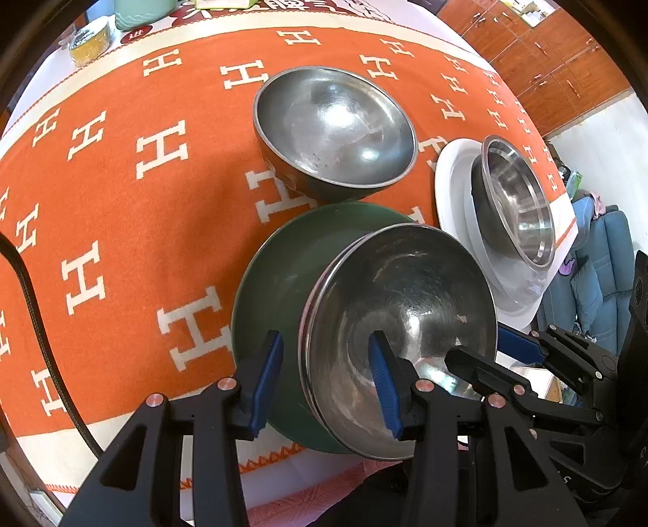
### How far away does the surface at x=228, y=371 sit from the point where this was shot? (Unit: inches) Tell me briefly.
The surface at x=228, y=371 sits about 5.7 inches away.

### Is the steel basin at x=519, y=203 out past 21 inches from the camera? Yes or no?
No

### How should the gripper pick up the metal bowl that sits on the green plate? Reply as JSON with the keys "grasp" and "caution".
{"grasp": "pinch the rim with one jaw inside and one outside", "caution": "lift slowly so the plate underneath is not dragged along"}

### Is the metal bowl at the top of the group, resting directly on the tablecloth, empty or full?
Empty

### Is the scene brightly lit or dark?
Brightly lit

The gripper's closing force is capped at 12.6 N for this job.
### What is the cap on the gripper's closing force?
12.6 N

